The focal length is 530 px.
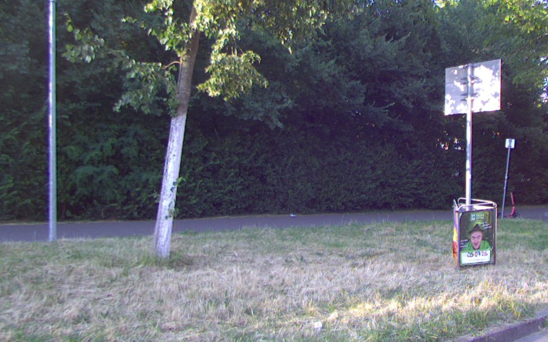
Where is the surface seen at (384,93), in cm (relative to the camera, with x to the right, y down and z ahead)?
(425, -287, 1992)

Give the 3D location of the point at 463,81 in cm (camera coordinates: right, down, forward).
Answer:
(309, -141, 830)

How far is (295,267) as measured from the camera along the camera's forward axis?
25.4 ft

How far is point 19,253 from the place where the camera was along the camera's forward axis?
324 inches

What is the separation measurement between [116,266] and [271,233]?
4882 millimetres

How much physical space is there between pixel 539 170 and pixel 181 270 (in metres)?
28.1

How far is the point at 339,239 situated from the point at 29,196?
858cm

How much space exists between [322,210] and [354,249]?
34.3 feet

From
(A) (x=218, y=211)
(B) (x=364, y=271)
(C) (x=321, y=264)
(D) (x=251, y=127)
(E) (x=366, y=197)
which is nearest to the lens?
(B) (x=364, y=271)

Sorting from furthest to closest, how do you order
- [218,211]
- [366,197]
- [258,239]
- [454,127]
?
[454,127]
[366,197]
[218,211]
[258,239]

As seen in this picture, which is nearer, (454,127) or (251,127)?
(251,127)

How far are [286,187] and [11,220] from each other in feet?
27.9

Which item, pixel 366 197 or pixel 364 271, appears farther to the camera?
pixel 366 197

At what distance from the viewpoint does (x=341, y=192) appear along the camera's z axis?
65.9ft

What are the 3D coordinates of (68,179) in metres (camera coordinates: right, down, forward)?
(-5.45, 0.24, 14.95)

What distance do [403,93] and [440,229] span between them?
7787 mm

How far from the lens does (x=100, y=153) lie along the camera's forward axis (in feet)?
50.0

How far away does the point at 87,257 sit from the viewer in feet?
26.0

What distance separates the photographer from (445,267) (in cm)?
784

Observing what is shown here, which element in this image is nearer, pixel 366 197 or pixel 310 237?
pixel 310 237

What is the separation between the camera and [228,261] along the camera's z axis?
8.14 metres

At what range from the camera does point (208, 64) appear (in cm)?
624

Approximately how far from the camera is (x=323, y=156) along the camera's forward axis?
67.0 feet
